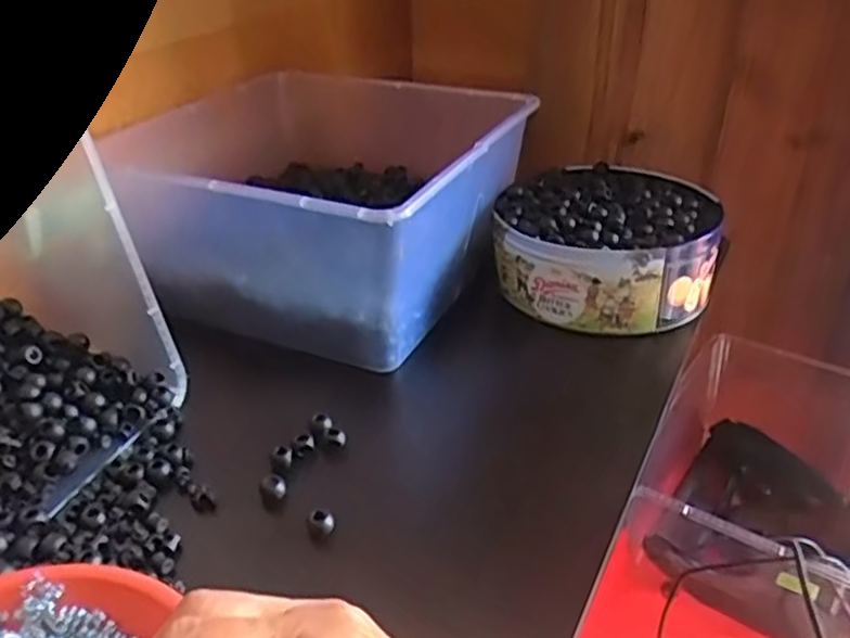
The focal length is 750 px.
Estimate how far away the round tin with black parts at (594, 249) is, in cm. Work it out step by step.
Edge pixels: (493, 249), (720, 249)
Physical size ≈ 20.0 cm
Size in pixels = 720 − 493 = 227 px
Distance from the camera = focal length × physical size ÷ size in pixels = 750 × 20.0 ÷ 227 = 66.1 cm
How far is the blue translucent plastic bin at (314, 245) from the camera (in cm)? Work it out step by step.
Edge pixels: (98, 139), (509, 184)
Physical size ≈ 37.3 cm
Size in pixels = √((509 − 98)² + (184 − 139)²) = 413 px
Distance from the camera = focal length × physical size ÷ size in pixels = 750 × 37.3 ÷ 413 = 67.7 cm
